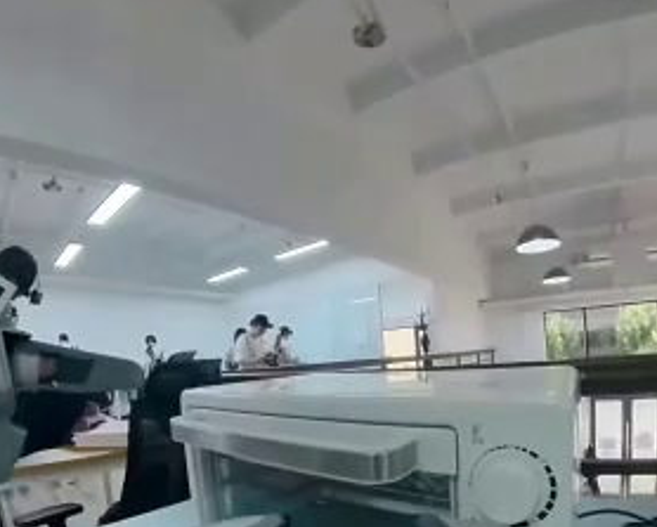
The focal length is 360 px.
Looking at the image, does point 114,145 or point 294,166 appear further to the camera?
point 294,166

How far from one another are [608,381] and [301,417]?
67.2 cm

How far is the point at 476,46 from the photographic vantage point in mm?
2876

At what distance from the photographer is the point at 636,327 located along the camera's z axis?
4168 mm

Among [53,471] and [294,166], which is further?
[294,166]

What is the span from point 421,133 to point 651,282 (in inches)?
159.34

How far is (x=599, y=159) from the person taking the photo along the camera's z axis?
3.808 meters

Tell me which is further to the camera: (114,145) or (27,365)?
(114,145)

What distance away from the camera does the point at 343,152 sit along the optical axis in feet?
12.249

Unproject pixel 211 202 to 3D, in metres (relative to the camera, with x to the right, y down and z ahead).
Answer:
(-0.813, -0.442, 2.492)

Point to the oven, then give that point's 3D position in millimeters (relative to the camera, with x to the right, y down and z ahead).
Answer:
(379,454), at (30, 114, 191)

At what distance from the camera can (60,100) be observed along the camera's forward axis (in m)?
1.717

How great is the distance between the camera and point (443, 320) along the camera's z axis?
483.6cm

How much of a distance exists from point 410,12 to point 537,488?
3359mm

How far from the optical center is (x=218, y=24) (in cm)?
264.3

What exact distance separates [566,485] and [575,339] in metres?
5.860

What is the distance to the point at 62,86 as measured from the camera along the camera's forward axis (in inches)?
68.41

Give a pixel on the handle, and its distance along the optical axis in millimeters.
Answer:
(310, 450), 220 millimeters

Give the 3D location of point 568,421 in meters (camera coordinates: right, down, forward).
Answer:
(0.134, 0.083, 0.160)
